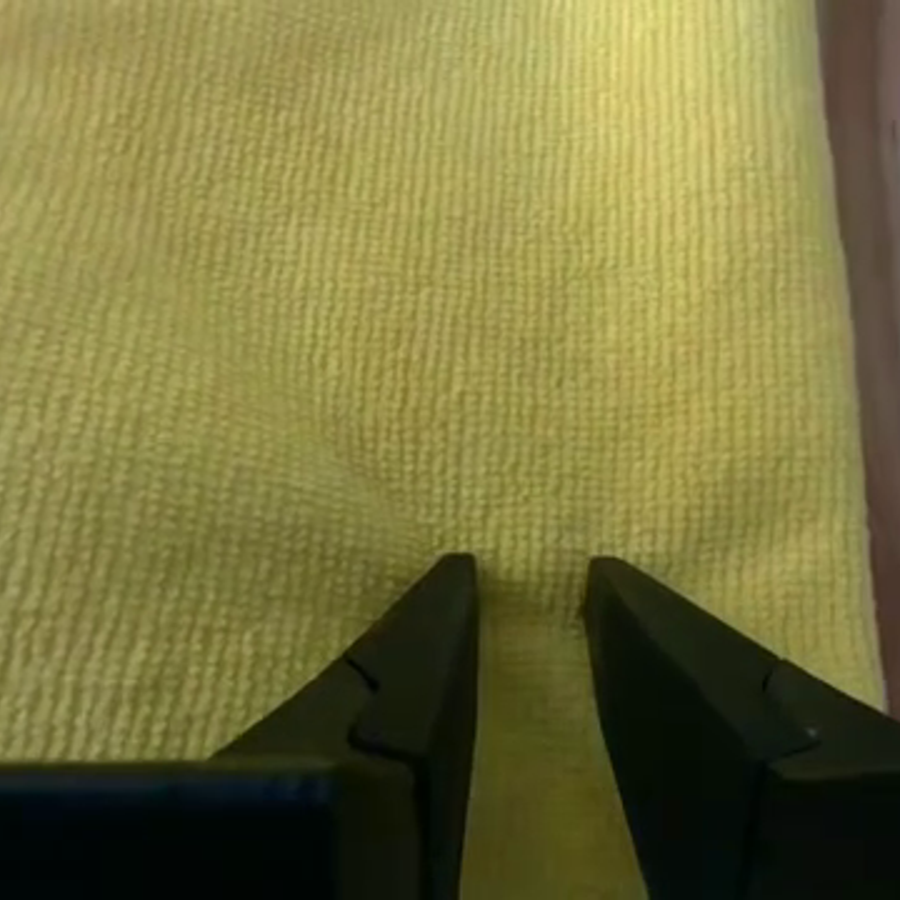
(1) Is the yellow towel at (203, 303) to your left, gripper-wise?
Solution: Yes
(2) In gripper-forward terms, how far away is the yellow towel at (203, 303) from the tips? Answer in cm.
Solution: About 1.1 cm
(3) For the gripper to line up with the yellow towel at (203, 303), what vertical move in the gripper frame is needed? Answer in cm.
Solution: Up 3.8 cm
